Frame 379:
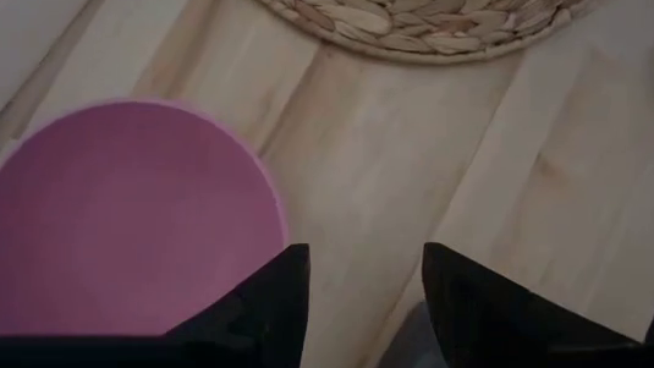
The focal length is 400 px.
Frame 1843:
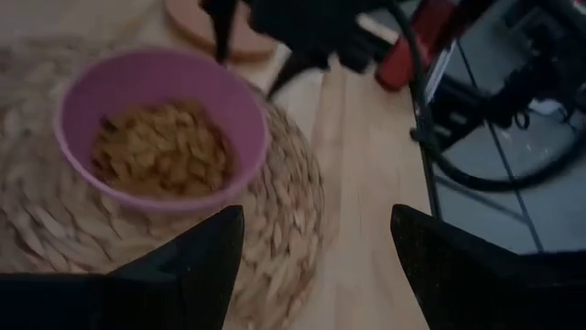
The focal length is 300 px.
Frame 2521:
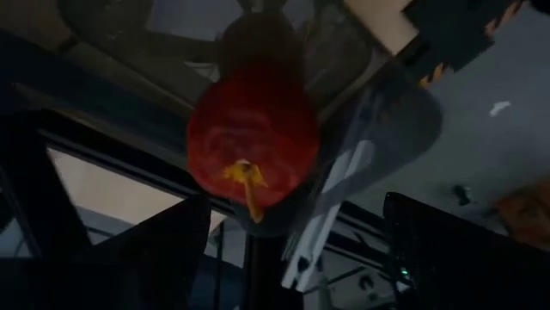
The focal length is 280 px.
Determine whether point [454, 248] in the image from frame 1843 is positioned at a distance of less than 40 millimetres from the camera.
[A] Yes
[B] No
[B] No
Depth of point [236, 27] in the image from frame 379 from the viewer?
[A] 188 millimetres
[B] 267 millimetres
[B] 267 millimetres
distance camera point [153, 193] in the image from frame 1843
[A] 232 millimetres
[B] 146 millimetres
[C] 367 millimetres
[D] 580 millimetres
[A] 232 millimetres
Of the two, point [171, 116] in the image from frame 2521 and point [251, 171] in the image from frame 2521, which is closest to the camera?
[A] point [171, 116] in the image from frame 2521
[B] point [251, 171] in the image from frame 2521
[B] point [251, 171] in the image from frame 2521
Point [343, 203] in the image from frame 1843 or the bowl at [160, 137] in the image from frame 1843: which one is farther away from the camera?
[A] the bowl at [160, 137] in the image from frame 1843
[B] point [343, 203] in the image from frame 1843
[B] point [343, 203] in the image from frame 1843
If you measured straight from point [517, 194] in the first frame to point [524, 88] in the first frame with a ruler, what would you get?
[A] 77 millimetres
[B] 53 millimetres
[A] 77 millimetres
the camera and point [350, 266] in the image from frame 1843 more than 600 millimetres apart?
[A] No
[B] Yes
[A] No
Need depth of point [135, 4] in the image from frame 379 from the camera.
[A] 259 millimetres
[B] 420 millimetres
[A] 259 millimetres
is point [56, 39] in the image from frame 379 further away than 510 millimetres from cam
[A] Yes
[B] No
[B] No
